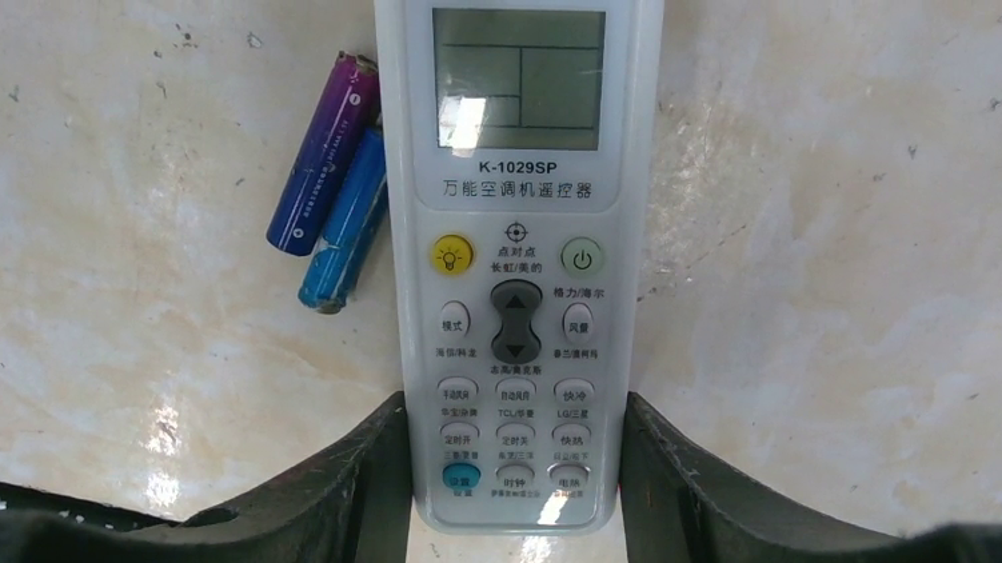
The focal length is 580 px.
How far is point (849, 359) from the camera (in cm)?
14.8
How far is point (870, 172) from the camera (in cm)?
12.9
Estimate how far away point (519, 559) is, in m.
0.174
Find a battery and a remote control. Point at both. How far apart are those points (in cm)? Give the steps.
Battery: pixel (350, 99), depth ~ 11.3 cm
Remote control: pixel (518, 83), depth ~ 10.0 cm
Gap in the image plane ~ 3.4 cm
Depth gap = 11.3 - 10.0 = 1.3 cm
Distance = sqrt(gap in the image plane**2 + depth gap**2) = sqrt(3.4**2 + 1.3**2) = 3.6 cm
